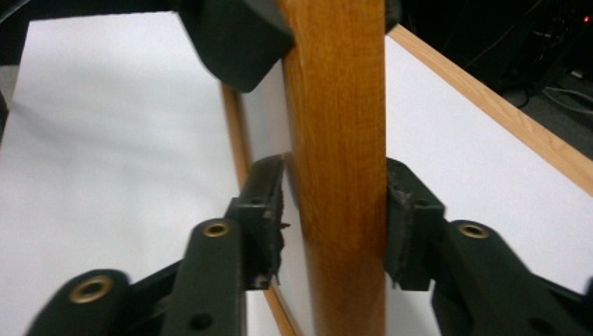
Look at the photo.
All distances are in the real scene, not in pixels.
Operator: Pixel (204,175) to pixel (361,258), how far? No need to be exact. Answer in a sentence.
Robot: Pixel (361,258) lies at a distance from pixel (204,175) of about 0.21 m.
Operator: Let me know the depth of the bar near (339,140). No need to be exact. Tell me briefly.
Robot: The depth at the bar near (339,140) is 0.07 m.
